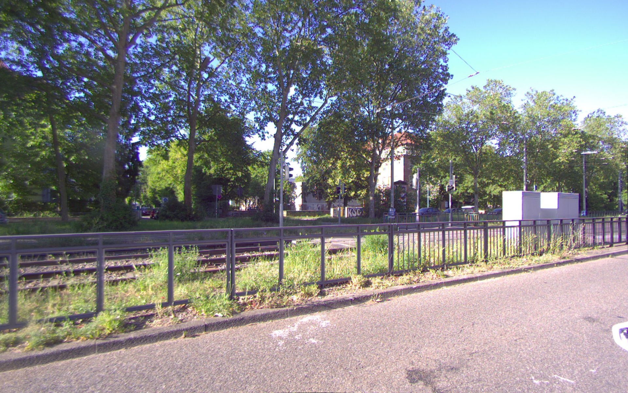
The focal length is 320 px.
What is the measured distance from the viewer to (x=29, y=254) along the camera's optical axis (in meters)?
8.77

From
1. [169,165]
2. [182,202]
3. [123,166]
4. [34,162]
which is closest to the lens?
[182,202]

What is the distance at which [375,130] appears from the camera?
25186 mm

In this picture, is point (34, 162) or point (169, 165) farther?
point (169, 165)

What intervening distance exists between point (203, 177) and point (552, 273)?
46.9 meters

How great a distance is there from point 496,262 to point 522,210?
102 inches

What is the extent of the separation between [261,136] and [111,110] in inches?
561

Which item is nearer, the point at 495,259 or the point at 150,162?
the point at 495,259

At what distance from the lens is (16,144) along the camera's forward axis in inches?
1079

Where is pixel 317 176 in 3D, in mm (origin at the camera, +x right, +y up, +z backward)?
(159, 3845, -57502)

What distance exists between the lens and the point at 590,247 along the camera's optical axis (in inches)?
373

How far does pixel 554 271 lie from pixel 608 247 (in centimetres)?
488

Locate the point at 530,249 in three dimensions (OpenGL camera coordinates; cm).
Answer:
(528, -120, -796)

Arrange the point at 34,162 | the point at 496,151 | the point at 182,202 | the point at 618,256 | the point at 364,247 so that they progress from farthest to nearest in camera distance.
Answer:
the point at 496,151
the point at 34,162
the point at 182,202
the point at 618,256
the point at 364,247

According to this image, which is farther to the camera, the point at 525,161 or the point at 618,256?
the point at 525,161

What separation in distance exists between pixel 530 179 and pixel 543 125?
8.07m

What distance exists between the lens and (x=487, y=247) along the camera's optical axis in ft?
26.5

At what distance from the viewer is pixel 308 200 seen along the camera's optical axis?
72167 millimetres

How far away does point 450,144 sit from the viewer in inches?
1584

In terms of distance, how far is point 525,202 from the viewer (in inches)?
342

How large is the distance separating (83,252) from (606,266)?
43.8 feet

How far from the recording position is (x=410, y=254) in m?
6.14

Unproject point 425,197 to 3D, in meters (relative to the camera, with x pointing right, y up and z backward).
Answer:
(21.17, 0.16, -62.41)
